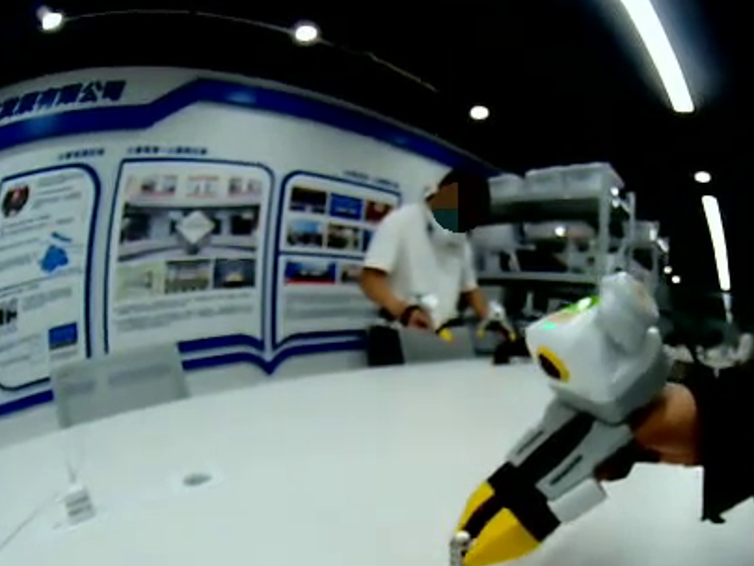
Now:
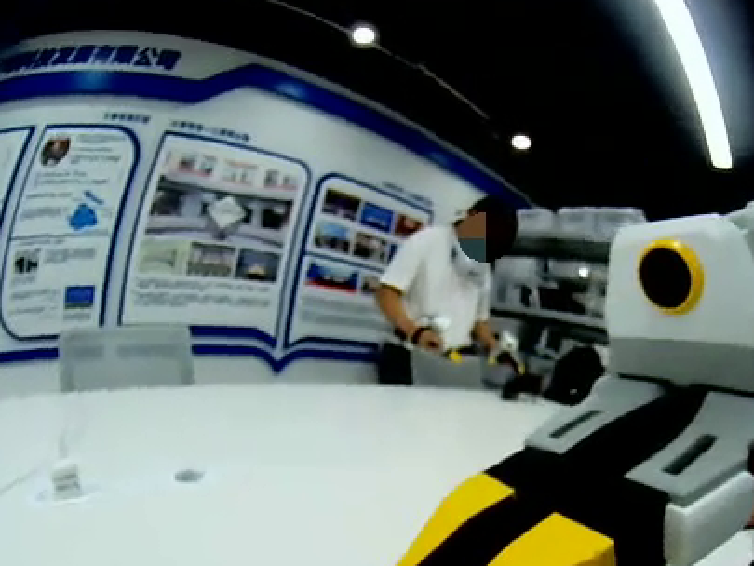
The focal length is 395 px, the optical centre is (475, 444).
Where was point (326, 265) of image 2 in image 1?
[302, 261]
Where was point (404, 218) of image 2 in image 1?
[373, 204]
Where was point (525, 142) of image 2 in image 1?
[483, 112]
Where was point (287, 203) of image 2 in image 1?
[255, 208]
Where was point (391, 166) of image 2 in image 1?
[353, 155]
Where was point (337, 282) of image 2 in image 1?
[316, 275]
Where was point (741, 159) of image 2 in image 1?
[703, 102]
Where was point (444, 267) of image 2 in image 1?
[422, 244]
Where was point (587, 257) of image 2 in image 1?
[561, 216]
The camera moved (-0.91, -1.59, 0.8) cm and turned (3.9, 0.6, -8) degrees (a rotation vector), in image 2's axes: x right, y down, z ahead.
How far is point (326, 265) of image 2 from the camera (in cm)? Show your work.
Match in image 1: (302, 261)
Lens distortion: too large to triangulate
Depth ≈ 214.1 cm
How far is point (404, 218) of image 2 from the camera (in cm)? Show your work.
Match in image 1: (373, 204)
Lens distortion: too large to triangulate
Depth ≈ 243.6 cm
